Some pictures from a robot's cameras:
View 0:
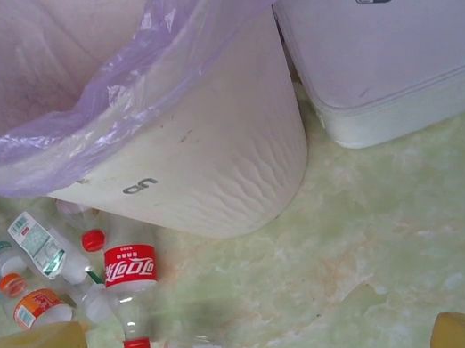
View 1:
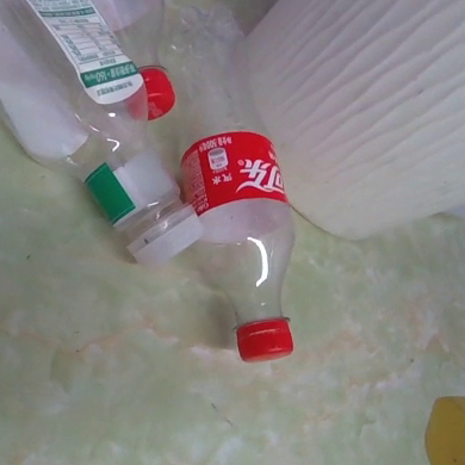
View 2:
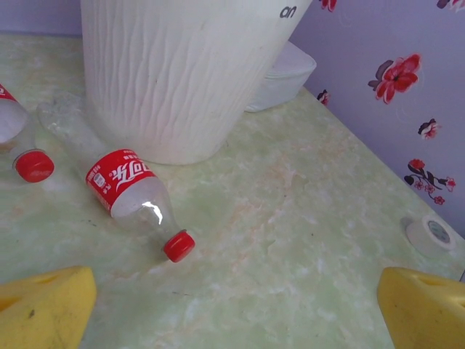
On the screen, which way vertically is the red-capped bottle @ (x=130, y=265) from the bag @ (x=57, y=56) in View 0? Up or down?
down
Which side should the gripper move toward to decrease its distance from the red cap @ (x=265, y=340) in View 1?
right
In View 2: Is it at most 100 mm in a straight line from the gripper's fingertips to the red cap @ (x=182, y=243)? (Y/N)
N.
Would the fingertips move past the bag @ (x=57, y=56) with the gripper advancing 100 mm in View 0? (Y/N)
N.
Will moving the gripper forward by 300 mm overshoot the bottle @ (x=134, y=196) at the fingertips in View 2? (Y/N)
Y.
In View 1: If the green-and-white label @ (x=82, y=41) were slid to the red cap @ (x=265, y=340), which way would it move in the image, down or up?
down
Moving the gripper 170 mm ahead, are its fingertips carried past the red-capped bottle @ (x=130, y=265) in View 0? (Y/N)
N.
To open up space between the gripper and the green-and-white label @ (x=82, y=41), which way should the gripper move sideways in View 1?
right
